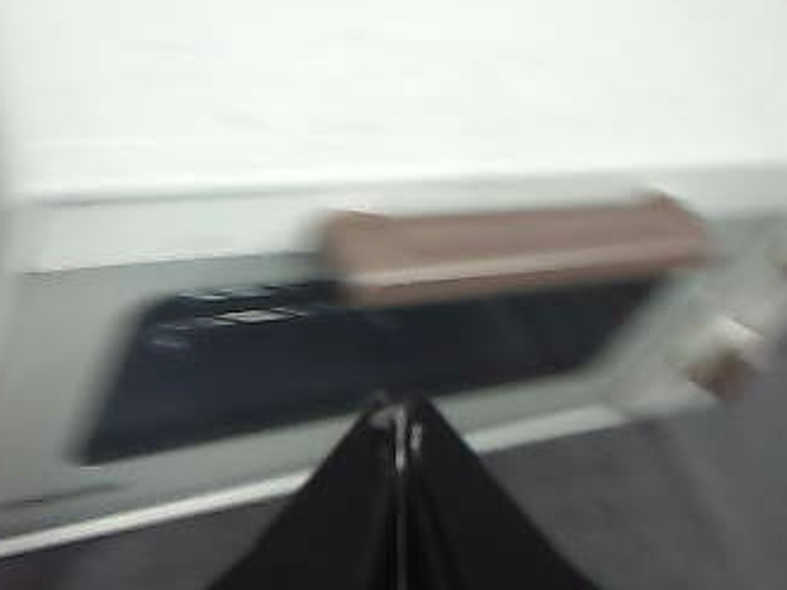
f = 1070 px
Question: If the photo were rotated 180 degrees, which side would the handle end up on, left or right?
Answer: left

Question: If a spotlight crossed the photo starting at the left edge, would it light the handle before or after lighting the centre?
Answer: after

